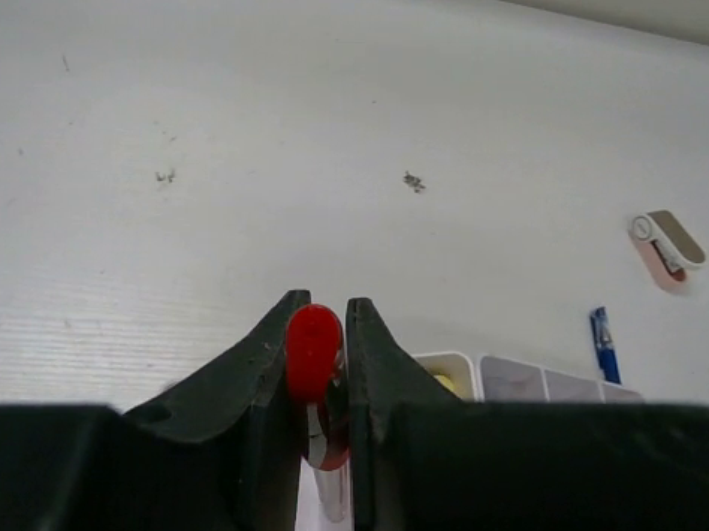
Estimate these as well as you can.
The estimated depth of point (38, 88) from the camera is 0.439 meters.
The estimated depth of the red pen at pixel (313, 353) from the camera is 0.107 meters.
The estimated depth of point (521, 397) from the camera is 0.311 meters.
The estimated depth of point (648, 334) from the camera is 0.475 meters.
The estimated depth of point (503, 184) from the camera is 0.509 meters.
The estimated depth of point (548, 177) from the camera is 0.525 meters.
